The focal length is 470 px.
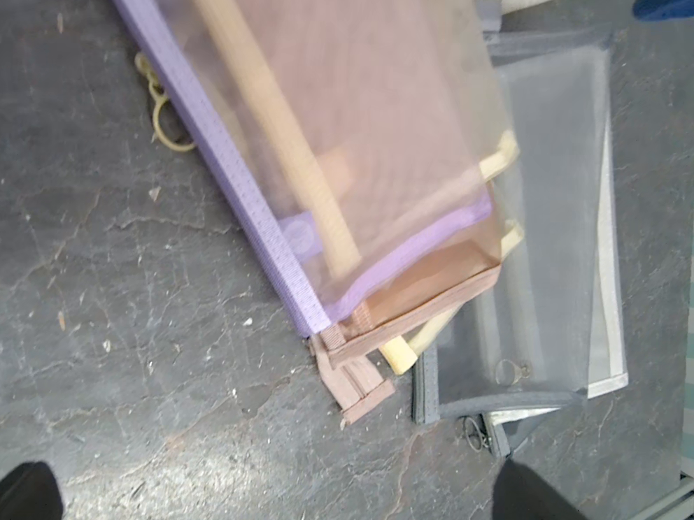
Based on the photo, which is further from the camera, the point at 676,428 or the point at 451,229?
the point at 676,428

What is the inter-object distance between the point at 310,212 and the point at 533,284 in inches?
7.36

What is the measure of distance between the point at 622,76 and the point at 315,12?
1.343 ft

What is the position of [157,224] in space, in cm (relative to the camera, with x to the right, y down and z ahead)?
(-8.8, -1.5, 20.6)

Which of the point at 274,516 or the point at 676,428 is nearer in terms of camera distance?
the point at 274,516

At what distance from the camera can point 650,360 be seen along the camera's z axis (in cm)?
56.8

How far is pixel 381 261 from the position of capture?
0.238 metres

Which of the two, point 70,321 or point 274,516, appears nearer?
point 70,321

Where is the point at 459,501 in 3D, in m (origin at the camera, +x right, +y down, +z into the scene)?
(0.079, 0.166, 0.351)

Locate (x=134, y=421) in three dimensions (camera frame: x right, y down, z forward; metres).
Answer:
(-0.097, 0.069, 0.197)

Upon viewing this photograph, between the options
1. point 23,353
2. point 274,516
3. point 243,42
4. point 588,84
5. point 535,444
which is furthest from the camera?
point 535,444

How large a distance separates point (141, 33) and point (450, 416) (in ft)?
0.900

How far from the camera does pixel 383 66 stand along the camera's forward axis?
222 mm

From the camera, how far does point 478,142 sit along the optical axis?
25.1 centimetres

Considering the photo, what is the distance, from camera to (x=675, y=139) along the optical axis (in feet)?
1.958

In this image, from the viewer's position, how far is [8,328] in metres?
0.165

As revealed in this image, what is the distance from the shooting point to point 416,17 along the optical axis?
8.79 inches

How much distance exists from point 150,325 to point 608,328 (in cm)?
31.2

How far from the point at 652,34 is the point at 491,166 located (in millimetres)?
411

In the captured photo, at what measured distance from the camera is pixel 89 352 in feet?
0.607

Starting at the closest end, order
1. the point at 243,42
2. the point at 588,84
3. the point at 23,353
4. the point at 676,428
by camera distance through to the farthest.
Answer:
the point at 23,353, the point at 243,42, the point at 588,84, the point at 676,428

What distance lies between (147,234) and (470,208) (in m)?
0.159

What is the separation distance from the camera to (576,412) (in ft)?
1.513
